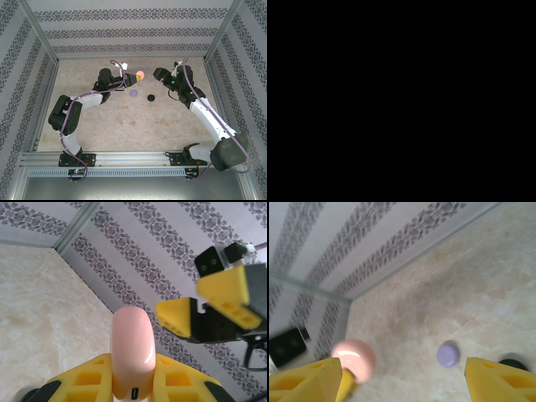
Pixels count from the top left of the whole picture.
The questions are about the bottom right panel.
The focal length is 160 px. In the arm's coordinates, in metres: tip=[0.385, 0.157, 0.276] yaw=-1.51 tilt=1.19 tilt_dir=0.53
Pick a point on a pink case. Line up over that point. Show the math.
Pink case: at (354, 360)
Where the gripper would land: (532, 384)
Error right in the image ≈ -0.083 m
Error up in the image ≈ 0.016 m
Image right, in the arm's axes = (cos(yaw), sin(yaw)) = (cos(-1.51), sin(-1.51)) = (0.061, -0.998)
Image up, in the arm's axes = (-sin(yaw), cos(yaw)) = (0.998, 0.061)
Move = error right × image right + error up × image up = -0.083 × (0.061, -0.998) + 0.016 × (0.998, 0.061) = (0.011, 0.084) m
New position = tip + move = (0.385, 0.157) + (0.011, 0.084) = (0.396, 0.241) m
Distance to move = √(0.011² + 0.084²) = 0.085 m
Lined up already (within 0.02 m)? 0.085 ≥ 0.02, so no
